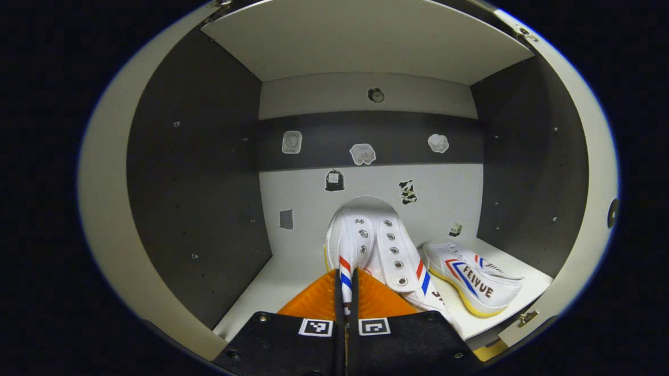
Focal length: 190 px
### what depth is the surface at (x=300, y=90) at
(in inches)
11.2

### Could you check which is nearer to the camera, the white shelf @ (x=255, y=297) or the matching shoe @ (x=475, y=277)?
matching shoe

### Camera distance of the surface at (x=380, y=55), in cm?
23.1

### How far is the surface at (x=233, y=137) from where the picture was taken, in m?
0.239

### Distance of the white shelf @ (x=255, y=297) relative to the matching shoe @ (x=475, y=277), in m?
0.305

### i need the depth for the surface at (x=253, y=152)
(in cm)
30.2

